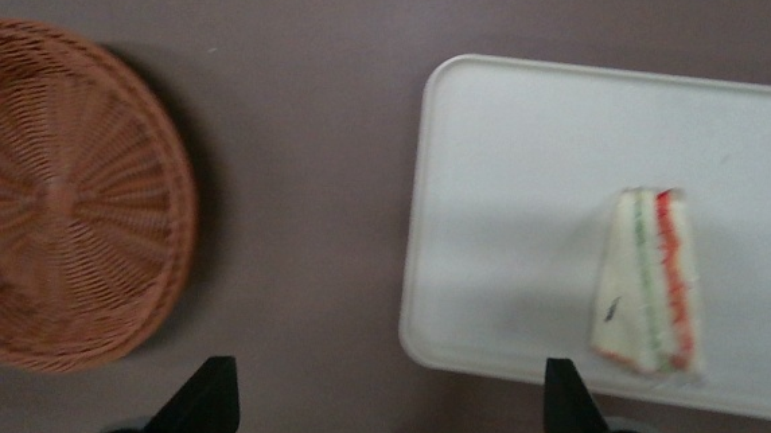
<question>To bring the tray at (538, 217) to the middle of the view, should the image content be dragged right or left?</question>
<answer>Left</answer>
<question>Taking x to grow rightward, would the offset dx = x_centre - x_object for the sandwich be positive or negative?</question>
<answer>Negative</answer>
<question>Pushing the sandwich rightward: does that bring it nearer the image centre?</question>
<answer>No</answer>
